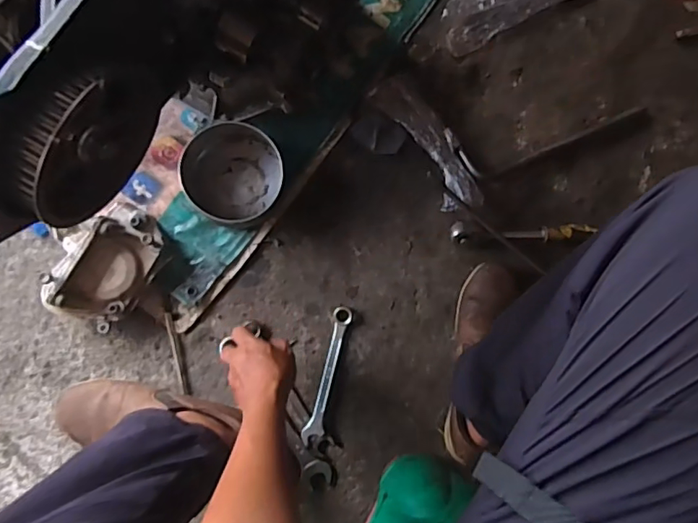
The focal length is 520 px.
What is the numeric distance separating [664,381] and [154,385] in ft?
2.127

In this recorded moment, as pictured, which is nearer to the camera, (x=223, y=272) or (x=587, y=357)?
(x=587, y=357)

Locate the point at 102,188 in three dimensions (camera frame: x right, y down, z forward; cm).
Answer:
(-18.1, -5.4, 39.1)

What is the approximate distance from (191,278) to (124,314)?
0.330 ft

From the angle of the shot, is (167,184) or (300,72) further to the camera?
(167,184)

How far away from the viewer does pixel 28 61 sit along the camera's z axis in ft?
0.967

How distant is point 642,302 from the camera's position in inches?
14.78

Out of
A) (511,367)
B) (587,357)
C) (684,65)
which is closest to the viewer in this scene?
(587,357)

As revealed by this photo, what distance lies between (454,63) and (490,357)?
474 millimetres

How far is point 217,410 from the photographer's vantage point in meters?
0.705

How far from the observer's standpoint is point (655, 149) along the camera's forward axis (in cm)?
81.3

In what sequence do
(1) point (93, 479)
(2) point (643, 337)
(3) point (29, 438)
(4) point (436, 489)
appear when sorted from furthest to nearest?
(3) point (29, 438) > (4) point (436, 489) > (1) point (93, 479) > (2) point (643, 337)

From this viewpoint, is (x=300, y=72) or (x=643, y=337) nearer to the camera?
(x=643, y=337)

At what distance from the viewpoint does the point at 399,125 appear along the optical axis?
80.0 cm

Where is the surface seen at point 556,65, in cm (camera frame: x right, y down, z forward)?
(33.9, -32.1, 82.1)

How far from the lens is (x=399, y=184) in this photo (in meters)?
0.804

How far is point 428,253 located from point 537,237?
0.562ft

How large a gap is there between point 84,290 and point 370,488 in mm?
489

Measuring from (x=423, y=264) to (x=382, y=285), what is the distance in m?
0.072

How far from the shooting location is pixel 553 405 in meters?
0.435

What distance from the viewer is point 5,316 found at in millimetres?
758

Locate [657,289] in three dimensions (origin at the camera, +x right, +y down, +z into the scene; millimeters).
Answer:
(224, 20, 366)

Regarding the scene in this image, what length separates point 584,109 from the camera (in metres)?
0.819
